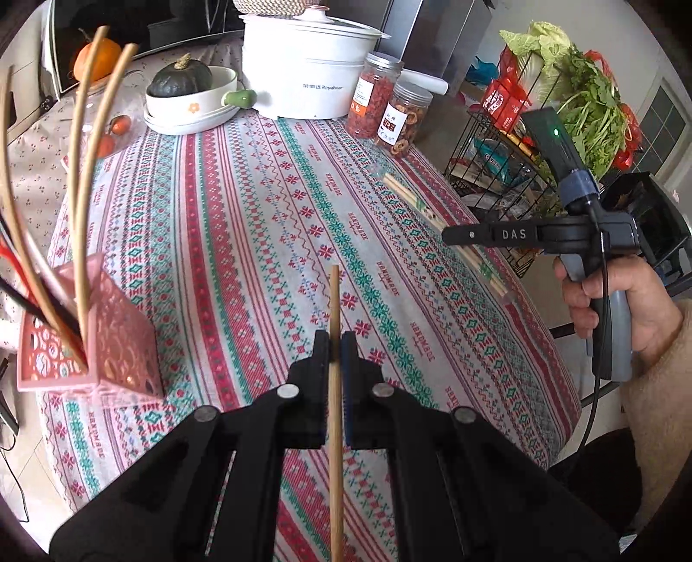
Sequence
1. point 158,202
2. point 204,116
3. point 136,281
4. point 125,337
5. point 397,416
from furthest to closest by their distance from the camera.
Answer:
point 204,116
point 158,202
point 136,281
point 125,337
point 397,416

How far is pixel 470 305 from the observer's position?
0.265 metres

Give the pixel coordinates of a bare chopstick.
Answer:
[334, 380]

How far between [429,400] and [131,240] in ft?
1.081

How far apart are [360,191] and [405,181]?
0.084 meters

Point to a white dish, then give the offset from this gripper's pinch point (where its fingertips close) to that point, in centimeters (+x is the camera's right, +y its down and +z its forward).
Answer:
[190,108], offset (-20.0, -26.2, 14.7)

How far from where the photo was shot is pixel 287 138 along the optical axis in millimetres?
359

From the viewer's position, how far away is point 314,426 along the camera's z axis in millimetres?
65

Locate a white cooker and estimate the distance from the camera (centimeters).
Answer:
(312, 82), 31.9 centimeters

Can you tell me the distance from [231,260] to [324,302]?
0.096 meters

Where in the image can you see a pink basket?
[107,349]

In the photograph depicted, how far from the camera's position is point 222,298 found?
0.712ft

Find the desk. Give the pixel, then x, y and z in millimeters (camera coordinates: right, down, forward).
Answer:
(241, 242), at (-91, -30, 251)

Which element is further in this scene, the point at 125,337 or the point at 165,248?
the point at 165,248

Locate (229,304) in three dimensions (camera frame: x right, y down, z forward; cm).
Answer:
(-9.0, 2.7, 21.6)

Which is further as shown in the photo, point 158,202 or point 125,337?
point 158,202

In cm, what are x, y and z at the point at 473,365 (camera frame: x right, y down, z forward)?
(13.8, 9.3, 22.6)

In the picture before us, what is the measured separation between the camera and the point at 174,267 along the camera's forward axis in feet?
0.723

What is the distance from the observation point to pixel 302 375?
84 millimetres

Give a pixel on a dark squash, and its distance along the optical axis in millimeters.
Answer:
[183,77], 256 millimeters

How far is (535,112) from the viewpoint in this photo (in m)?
0.119

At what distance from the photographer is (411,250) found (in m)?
0.291
